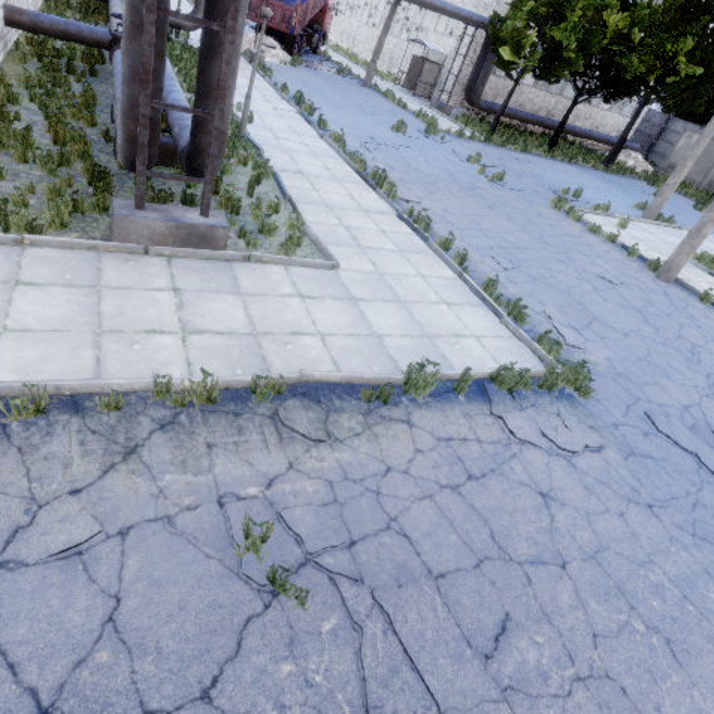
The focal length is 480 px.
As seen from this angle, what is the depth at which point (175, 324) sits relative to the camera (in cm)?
624

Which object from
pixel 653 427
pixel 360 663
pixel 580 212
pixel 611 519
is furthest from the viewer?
pixel 580 212

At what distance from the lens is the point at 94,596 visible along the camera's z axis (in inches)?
139

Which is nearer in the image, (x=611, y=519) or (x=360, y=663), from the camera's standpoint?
(x=360, y=663)

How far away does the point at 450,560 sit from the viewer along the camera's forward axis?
191 inches

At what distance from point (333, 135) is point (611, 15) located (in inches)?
724

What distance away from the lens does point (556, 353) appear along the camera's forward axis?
28.0 feet

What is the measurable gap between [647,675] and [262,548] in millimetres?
3663

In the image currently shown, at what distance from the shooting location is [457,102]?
3221cm

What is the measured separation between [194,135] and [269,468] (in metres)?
5.35

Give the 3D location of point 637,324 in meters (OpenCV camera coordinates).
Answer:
(6.36, -0.77, 11.45)

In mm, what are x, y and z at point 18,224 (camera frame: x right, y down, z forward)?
(-4981, -1952, 6593)

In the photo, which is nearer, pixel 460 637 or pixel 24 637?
pixel 24 637

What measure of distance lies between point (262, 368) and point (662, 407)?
702cm

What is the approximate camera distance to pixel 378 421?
6.07 metres

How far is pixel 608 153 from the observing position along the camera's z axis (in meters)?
34.2

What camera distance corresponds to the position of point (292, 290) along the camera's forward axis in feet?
25.8

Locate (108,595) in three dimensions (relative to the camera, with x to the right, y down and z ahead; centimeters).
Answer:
(-191, 181, 358)

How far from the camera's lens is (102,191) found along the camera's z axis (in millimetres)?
8172

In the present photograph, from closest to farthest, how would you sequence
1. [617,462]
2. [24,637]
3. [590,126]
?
[24,637] < [617,462] < [590,126]

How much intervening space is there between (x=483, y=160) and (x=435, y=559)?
817 inches

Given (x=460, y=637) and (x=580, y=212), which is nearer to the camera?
(x=460, y=637)

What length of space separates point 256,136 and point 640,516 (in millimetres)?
13499
